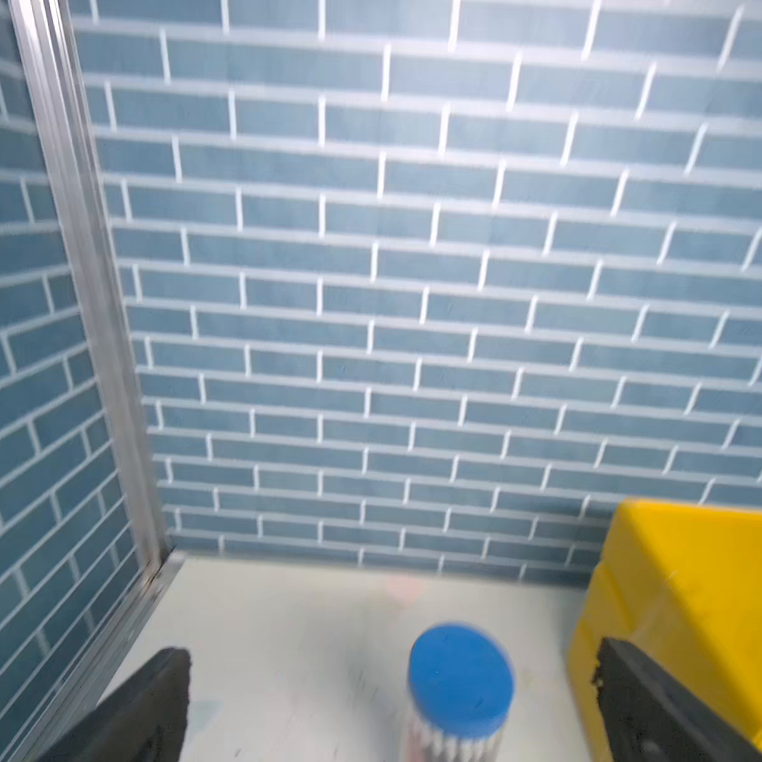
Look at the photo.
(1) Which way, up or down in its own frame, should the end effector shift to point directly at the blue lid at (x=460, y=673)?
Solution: Down.
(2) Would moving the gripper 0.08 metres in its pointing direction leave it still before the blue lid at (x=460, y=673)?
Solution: Yes.
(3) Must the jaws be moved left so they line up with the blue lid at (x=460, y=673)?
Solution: No.
